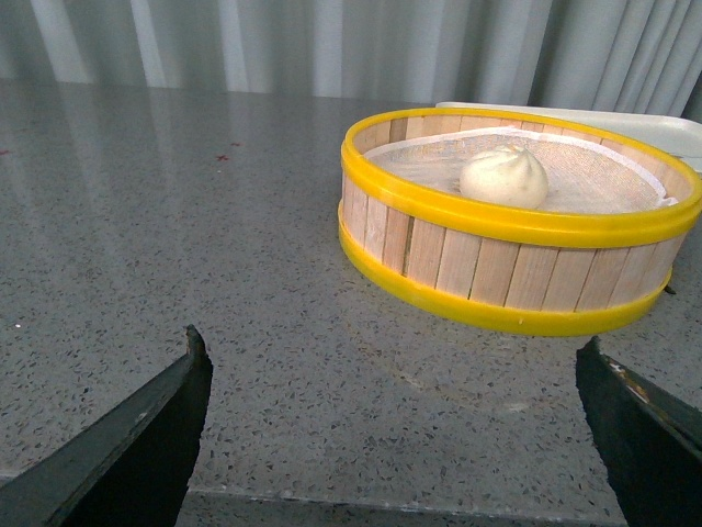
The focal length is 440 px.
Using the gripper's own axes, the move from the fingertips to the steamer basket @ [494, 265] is 2.4 inches right, 1.4 inches down and 4.2 inches forward.
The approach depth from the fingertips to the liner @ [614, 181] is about 9.5 inches.
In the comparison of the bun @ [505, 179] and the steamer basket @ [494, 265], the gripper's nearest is the steamer basket.
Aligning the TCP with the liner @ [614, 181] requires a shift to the right.
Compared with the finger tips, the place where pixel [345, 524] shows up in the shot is lower.
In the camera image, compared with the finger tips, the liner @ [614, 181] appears higher.
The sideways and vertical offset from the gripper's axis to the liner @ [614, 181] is 7.6 inches right and 1.5 inches down.
